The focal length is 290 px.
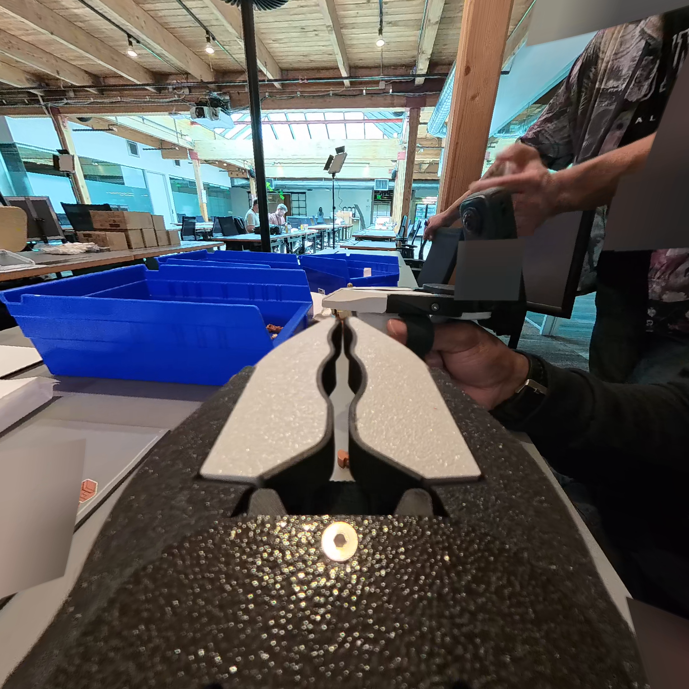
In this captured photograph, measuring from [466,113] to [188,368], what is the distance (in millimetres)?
1714

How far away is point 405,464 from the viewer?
2.57 inches

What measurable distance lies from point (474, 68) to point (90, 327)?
1803 mm

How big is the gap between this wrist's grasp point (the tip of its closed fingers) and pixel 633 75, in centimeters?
61.9

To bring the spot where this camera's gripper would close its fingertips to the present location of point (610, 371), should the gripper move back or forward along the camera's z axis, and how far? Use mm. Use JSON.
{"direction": "forward", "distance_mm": 483}

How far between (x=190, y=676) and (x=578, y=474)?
0.333 meters

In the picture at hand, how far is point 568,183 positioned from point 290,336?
39.3cm

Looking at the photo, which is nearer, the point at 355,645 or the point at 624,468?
the point at 355,645

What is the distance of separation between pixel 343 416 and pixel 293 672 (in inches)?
9.94

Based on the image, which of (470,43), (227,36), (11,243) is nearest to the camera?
(470,43)

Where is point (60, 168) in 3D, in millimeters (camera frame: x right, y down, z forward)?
(-3988, -2463, 4054)

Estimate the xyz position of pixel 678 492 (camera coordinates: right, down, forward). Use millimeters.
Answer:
(283, 125, 244)

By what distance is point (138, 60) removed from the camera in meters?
4.904

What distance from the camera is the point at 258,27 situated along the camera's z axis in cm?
397.0

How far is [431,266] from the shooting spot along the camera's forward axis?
3.732 feet

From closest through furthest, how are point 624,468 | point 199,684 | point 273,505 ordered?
point 199,684, point 273,505, point 624,468

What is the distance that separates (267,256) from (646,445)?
2.753ft

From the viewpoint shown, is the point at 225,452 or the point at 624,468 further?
the point at 624,468

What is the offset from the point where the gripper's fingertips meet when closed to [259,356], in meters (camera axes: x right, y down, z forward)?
(-0.089, 0.023, 0.161)

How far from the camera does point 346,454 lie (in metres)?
0.229

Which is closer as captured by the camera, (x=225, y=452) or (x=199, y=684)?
(x=199, y=684)

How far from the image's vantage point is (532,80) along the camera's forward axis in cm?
349.3

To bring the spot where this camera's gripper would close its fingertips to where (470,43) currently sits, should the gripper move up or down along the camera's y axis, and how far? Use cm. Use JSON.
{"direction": "up", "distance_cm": 131.8}

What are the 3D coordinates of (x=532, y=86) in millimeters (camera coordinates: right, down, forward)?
(2276, -3118, 3496)

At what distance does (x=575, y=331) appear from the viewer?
289.0cm

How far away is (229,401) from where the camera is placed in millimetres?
81

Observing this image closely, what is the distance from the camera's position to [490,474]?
0.064 meters
